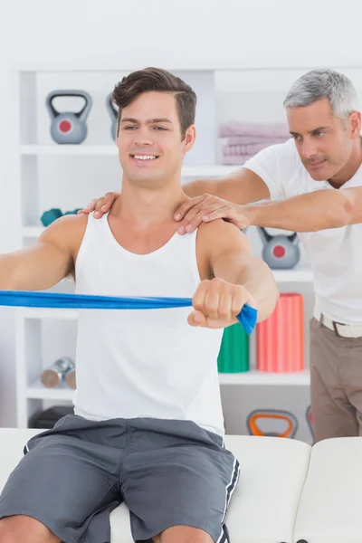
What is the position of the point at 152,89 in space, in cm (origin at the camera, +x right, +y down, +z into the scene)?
(-7, -45, 211)

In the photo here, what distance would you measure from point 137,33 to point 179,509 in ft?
9.43

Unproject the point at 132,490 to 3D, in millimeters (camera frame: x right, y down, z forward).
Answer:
(-103, 468, 1846)

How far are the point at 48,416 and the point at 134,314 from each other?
203cm

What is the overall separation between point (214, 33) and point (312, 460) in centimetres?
238

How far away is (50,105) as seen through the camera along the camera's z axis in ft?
12.4

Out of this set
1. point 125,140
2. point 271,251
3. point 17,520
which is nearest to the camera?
point 17,520

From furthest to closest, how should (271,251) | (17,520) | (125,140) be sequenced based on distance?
1. (271,251)
2. (125,140)
3. (17,520)

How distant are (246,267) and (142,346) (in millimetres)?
298

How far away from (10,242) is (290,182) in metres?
1.90

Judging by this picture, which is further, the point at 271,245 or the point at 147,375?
the point at 271,245

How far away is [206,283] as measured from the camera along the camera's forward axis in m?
1.63

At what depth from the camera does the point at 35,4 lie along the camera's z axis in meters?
4.14

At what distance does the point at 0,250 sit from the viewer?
4258 millimetres

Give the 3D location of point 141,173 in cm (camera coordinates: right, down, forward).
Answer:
(-9, -23, 206)

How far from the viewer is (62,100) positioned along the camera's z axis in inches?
166

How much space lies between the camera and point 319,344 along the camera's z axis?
110 inches

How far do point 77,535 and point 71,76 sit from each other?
2853mm

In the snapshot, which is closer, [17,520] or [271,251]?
[17,520]

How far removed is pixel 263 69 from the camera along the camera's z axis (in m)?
3.64

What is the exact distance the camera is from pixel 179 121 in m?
2.15

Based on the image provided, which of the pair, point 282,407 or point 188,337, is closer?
point 188,337

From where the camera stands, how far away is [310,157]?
2510mm
